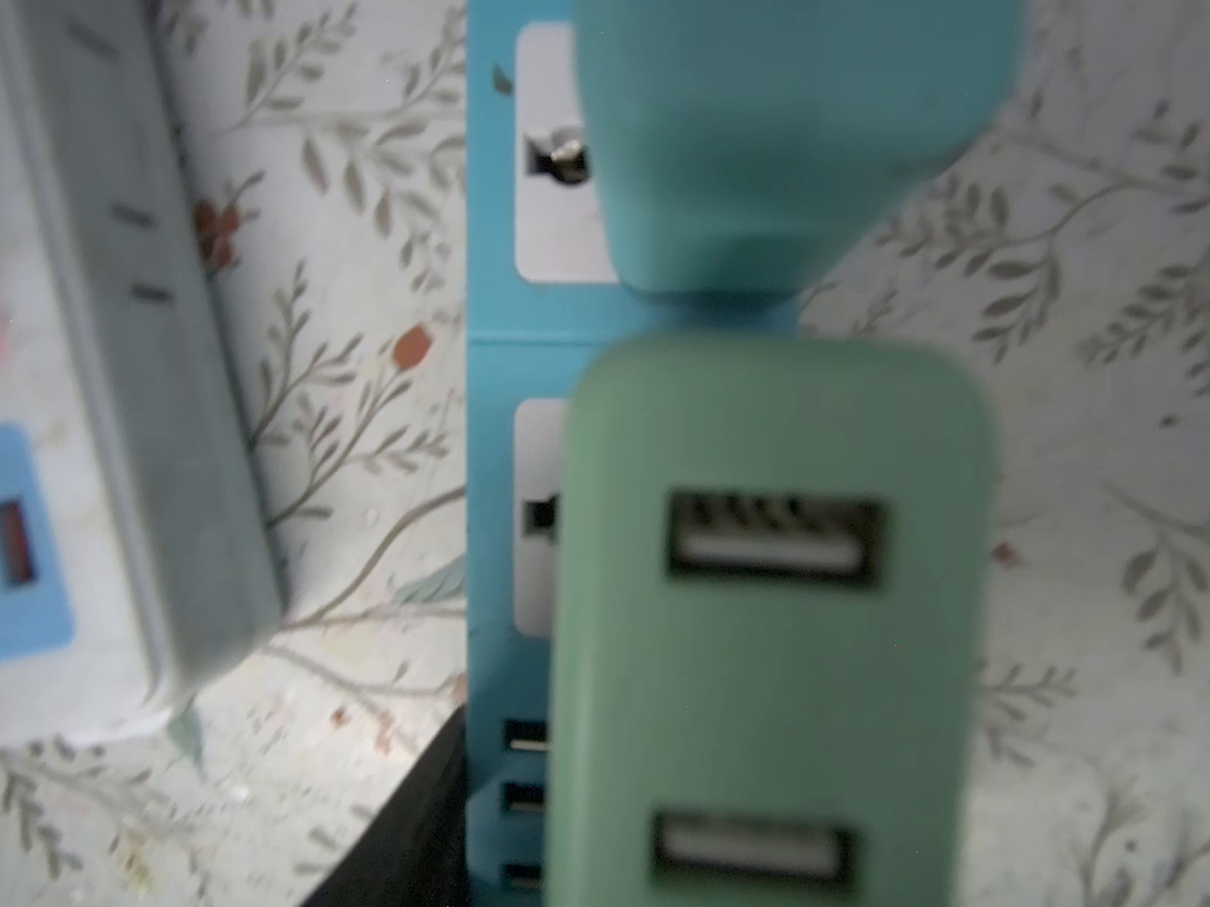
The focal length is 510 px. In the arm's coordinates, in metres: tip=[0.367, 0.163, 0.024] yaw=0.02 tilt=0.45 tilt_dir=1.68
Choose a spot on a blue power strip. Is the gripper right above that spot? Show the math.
Blue power strip: pixel (541, 329)
Going straight down, the gripper lands at: (621, 692)
Offset right in the image ≈ -0.011 m
Offset up in the image ≈ 0.066 m
Image right, in the arm's axes = (cos(yaw), sin(yaw)) = (cos(0.02), sin(0.02)) = (1.000, 0.020)
Image up, in the arm's axes = (-sin(yaw), cos(yaw)) = (-0.020, 1.000)
Move = offset right * image right + offset up * image up = -0.011 * (1.000, 0.020) + 0.066 * (-0.020, 1.000) = (-0.012, 0.066) m
Target = tip + move = (0.367, 0.163) + (-0.012, 0.066) = (0.355, 0.229) m
Length of the move = sqrt((-0.012)^2 + 0.066^2) = 0.067 m
Lined up (within 0.02 m)? 0.067 >= 0.02, so no
